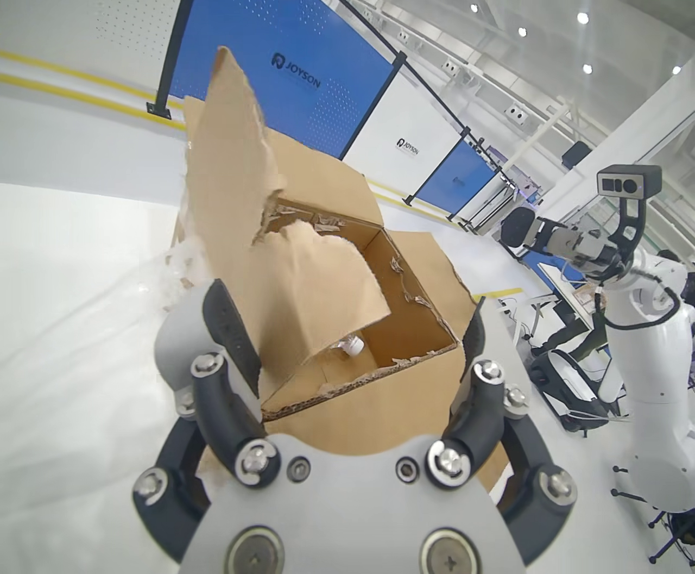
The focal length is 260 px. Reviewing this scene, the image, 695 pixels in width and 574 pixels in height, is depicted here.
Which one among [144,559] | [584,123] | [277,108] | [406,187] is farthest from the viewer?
[584,123]

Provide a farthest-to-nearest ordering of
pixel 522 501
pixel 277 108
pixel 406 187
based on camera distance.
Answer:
pixel 406 187 > pixel 277 108 > pixel 522 501

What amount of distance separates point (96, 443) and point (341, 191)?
1.359 ft

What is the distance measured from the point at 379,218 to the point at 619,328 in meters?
0.406

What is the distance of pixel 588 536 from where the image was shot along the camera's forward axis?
58.29 inches

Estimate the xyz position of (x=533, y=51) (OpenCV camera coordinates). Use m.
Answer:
(3.731, -4.920, 4.914)

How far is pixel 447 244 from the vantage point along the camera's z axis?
358.3 cm

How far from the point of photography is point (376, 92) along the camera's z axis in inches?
84.47

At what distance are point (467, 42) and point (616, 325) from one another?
25.168ft

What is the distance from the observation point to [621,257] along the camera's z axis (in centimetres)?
33.0

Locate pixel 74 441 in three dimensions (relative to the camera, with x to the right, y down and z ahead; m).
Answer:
(-0.239, 0.132, 0.201)

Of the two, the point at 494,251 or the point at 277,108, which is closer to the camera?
the point at 277,108

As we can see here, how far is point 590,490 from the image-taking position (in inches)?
71.07

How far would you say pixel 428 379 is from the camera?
269 mm

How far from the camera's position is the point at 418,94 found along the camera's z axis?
230.9 cm

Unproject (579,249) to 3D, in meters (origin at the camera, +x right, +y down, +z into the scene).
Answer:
(0.304, -0.052, 0.336)

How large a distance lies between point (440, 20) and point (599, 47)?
3.206 metres

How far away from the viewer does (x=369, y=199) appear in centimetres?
46.5

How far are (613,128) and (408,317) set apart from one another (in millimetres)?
6930

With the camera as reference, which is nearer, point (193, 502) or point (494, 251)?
point (193, 502)

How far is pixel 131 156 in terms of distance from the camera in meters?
1.233

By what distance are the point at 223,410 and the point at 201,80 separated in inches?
87.41

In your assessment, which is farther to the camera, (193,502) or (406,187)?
(406,187)
